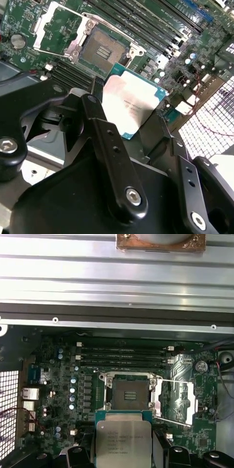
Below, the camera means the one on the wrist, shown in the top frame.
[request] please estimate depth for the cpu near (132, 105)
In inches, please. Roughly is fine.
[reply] 6 in
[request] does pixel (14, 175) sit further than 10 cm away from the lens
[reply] no
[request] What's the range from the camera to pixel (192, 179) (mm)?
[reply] 90 mm
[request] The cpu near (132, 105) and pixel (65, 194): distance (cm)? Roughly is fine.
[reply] 10 cm
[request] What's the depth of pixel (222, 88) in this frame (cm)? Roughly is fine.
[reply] 28 cm
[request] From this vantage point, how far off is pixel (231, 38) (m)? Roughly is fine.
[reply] 0.28 m
